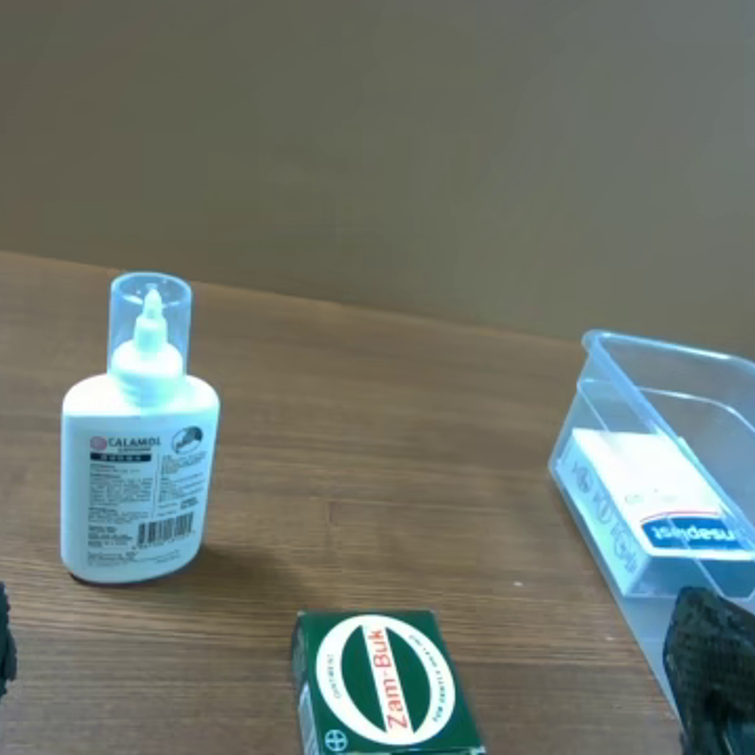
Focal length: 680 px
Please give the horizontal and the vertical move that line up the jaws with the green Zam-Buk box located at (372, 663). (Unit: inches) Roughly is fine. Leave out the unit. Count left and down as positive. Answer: (+0, +6)
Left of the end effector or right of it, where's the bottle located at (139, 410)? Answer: left
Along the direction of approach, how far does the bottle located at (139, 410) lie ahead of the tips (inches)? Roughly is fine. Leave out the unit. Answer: 6
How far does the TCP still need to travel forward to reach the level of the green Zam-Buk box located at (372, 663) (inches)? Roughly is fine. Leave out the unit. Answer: 5
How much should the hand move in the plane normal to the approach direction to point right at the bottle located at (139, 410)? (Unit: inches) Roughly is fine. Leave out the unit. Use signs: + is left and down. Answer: (+3, +2)
